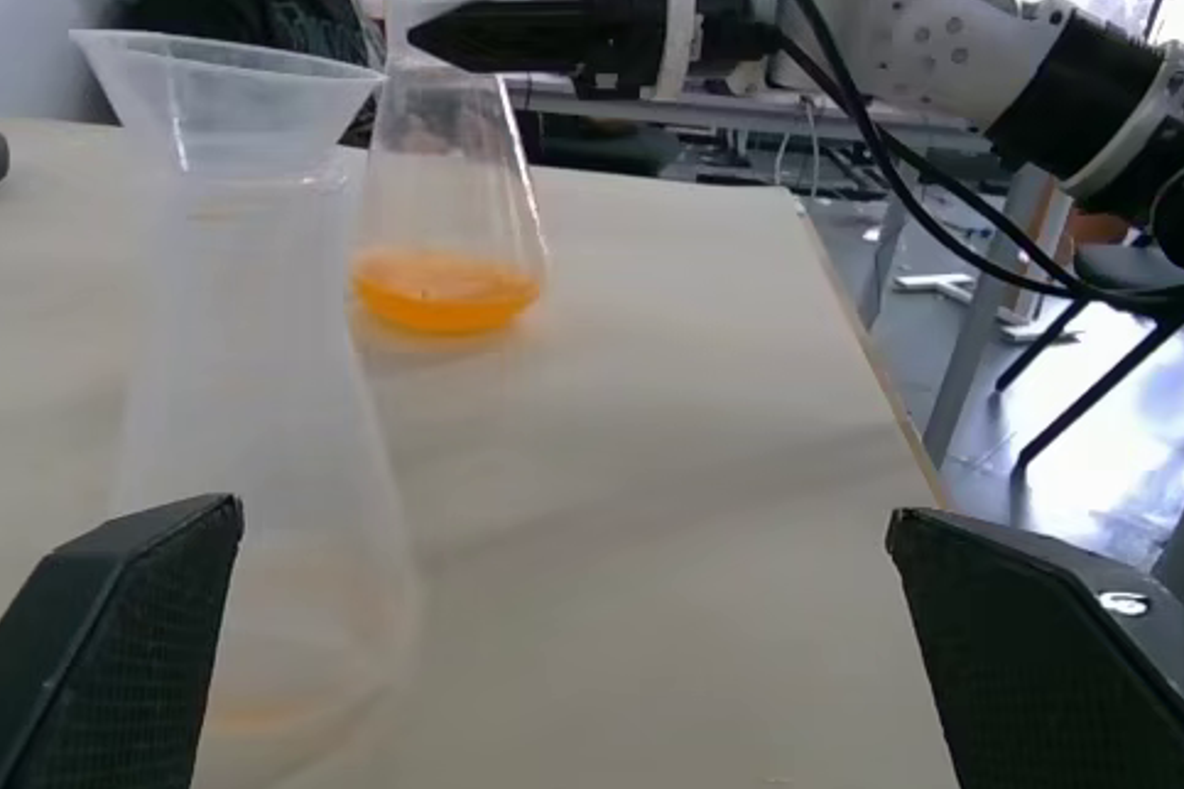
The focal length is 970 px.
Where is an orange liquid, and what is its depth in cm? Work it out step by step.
Pixel: (437, 292)
Edges: (359, 292), (538, 292)
Size in the image = 538 - 359 = 179 px
Real size ~ 8.3 cm
Depth = focal length * real size / size in the image = 970 * 8.3 / 179 = 45.0 cm
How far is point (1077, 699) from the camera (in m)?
0.071
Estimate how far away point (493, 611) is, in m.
0.276
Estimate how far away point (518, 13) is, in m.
0.371
